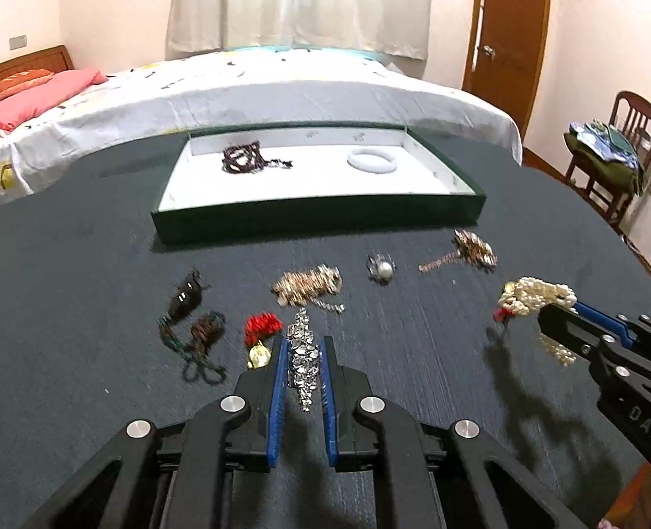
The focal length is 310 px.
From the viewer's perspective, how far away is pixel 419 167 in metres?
0.398

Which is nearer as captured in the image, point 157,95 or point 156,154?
point 156,154

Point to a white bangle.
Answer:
(371,160)

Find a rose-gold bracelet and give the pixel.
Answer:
(471, 251)

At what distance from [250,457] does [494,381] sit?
0.175 m

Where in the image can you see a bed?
(254,90)

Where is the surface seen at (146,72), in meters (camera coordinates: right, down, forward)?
(-0.837, -0.942, 1.068)

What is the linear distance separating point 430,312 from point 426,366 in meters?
0.046

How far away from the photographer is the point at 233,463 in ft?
0.190

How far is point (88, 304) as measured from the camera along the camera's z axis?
186 mm

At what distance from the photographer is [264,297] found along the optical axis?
0.210 metres

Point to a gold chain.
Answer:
(308, 286)

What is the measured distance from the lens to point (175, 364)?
16.4 centimetres

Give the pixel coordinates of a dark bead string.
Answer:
(249, 157)

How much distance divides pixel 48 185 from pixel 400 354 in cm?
83.7

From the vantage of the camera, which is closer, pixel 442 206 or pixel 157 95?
pixel 442 206

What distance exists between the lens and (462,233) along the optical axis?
27.2cm

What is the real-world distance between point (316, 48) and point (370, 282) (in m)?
1.882

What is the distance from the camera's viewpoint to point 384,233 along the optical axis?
27.8 cm

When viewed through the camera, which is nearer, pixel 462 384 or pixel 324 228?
pixel 462 384

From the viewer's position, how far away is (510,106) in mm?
1952

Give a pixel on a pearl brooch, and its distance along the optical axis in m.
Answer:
(380, 267), 0.226 m

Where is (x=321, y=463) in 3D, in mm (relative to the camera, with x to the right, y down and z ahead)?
(0, 101, 131)
